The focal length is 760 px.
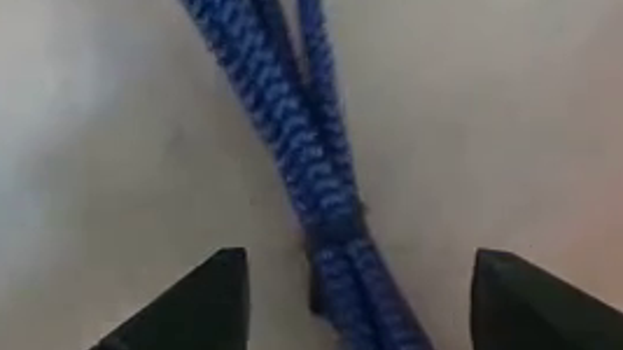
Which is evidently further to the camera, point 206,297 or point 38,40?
point 38,40

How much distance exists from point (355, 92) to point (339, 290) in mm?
31

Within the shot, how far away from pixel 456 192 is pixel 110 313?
0.056 m

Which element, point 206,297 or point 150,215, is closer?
point 206,297

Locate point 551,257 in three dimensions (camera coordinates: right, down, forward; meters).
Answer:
(0.039, 0.014, 0.126)

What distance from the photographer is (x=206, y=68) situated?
11.4 cm

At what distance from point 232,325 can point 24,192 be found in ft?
0.132

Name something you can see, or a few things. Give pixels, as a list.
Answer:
- purple braided cord [262, 24]

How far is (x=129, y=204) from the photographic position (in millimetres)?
111

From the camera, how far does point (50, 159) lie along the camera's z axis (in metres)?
0.109

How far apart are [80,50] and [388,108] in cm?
4.8

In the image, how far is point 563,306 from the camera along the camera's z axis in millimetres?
85

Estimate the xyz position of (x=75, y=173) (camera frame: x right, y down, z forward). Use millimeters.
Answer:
(-34, 0, 110)

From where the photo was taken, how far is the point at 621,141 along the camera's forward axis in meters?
0.129

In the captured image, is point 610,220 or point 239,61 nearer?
point 239,61

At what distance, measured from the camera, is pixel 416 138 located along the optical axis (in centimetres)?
12.1

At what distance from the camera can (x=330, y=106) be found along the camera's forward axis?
0.115m

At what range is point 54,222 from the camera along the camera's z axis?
109 millimetres
